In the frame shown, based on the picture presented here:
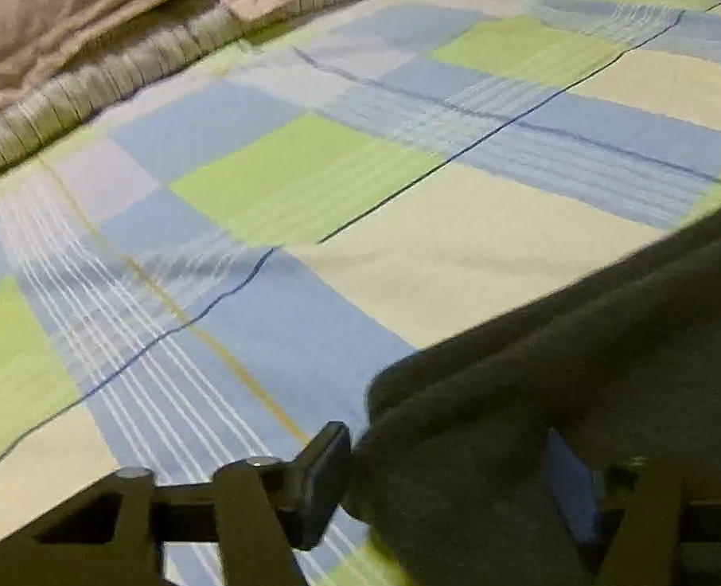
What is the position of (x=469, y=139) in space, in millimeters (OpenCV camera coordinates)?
(75, -108, 402)

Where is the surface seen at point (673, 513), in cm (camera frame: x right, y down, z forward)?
(4.5, 3.3, 7.4)

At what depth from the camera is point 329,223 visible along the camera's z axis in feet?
1.180

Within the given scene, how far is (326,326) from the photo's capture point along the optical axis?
0.953 feet

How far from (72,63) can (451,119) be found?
0.477m

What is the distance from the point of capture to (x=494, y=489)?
0.494 feet

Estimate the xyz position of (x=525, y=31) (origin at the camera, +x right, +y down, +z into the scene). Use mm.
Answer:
(164, -275, 559)

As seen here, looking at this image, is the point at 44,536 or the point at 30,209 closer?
the point at 44,536

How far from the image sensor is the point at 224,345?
0.968 ft

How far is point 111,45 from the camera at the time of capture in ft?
2.066

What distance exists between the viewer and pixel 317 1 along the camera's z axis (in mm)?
718

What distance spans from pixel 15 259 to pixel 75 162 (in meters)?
0.157

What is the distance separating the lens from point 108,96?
2.099 feet

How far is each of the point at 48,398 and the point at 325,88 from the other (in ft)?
1.205

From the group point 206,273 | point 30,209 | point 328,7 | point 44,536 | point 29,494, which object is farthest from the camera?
point 328,7

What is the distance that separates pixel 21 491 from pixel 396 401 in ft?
0.684

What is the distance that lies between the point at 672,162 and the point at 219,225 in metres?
0.299

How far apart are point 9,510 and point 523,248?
0.975 ft

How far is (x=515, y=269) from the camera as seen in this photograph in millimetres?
290

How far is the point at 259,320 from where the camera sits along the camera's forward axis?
304 millimetres

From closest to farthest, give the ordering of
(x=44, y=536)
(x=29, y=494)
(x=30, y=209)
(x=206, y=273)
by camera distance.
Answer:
(x=44, y=536), (x=29, y=494), (x=206, y=273), (x=30, y=209)

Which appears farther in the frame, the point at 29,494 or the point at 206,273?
the point at 206,273

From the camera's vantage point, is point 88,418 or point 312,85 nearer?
point 88,418
